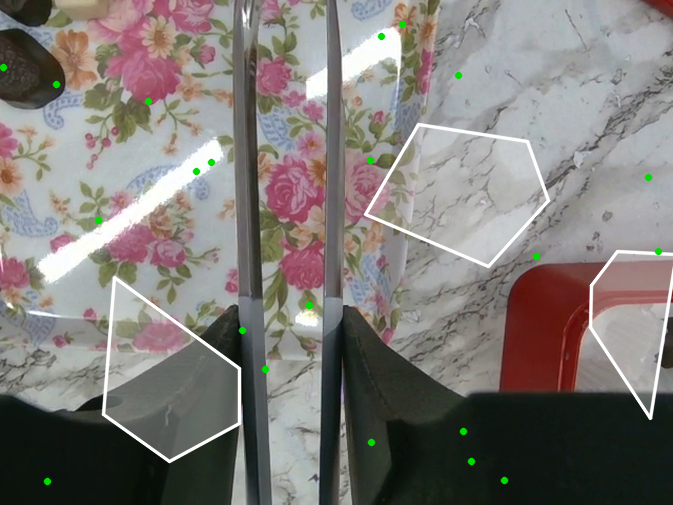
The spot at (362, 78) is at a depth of 0.221 m.
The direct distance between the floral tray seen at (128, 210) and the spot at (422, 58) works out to 0.158 m.
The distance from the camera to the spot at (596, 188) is 0.252 m.
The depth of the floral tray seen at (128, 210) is 0.220 m.
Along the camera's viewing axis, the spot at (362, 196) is 0.233 m out.
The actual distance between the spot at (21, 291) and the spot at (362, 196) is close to 0.180 m.
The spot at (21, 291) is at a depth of 0.222 m.
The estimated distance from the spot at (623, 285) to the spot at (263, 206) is 0.174 m.
